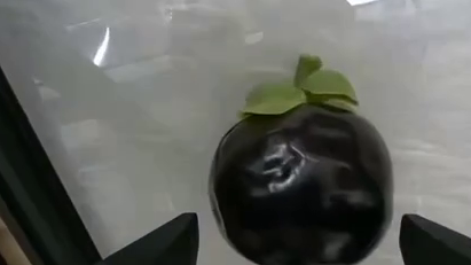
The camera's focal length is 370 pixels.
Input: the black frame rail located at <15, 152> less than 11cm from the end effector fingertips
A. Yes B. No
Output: B
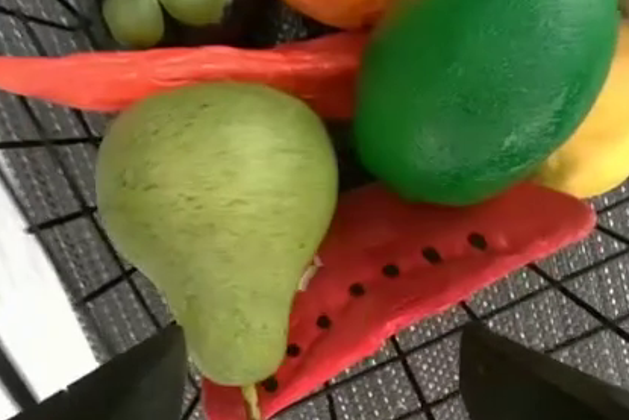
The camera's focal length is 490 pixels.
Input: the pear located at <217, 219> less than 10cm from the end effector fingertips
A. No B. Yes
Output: B
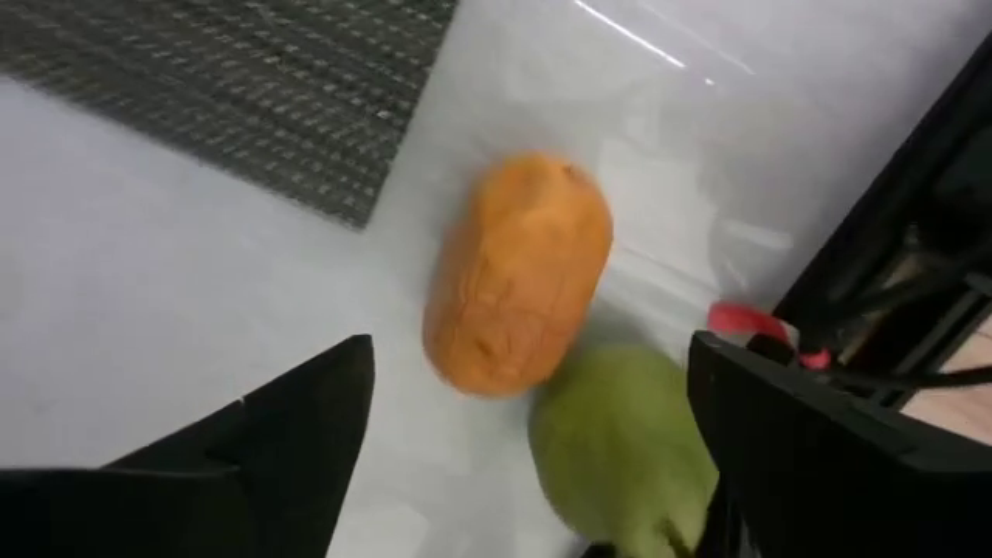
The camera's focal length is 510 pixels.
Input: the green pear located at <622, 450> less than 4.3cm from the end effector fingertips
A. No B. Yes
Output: A
